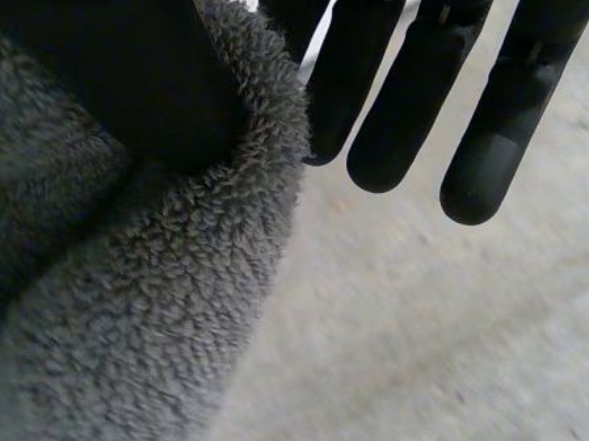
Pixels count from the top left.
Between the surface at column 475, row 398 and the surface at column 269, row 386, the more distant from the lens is the surface at column 269, row 386.
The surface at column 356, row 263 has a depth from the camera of 751 mm.
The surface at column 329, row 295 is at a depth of 743 mm.
